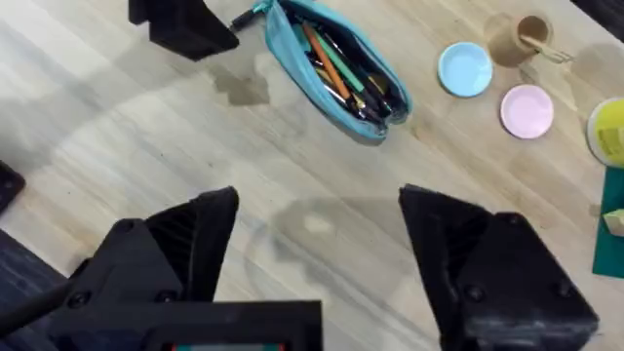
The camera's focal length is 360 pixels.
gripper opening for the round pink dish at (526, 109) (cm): 8.0
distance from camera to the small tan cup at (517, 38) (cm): 47.4
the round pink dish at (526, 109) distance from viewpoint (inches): 20.6
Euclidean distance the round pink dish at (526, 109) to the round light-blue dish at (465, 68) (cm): 10.9
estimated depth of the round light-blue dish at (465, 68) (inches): 20.4
